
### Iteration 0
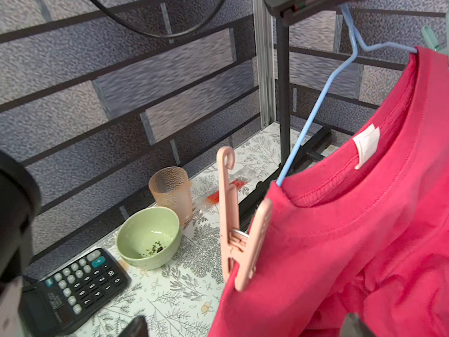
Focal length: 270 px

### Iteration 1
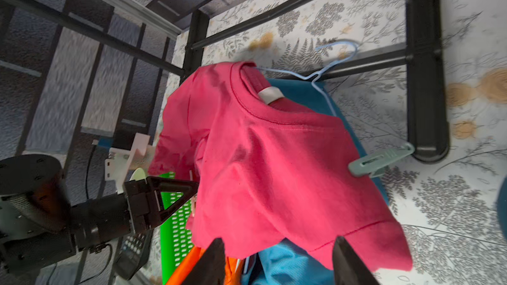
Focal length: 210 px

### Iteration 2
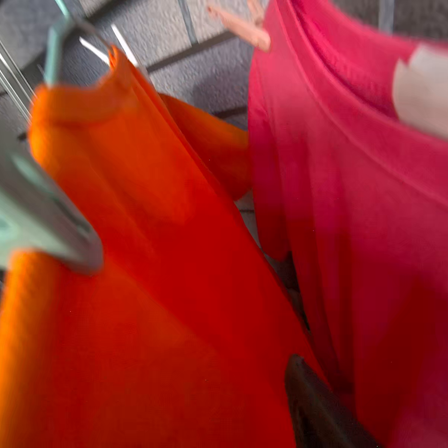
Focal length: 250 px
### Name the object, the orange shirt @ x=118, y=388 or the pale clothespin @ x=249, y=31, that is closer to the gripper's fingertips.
the orange shirt

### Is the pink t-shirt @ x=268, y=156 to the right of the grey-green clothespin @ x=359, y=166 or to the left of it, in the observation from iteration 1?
left

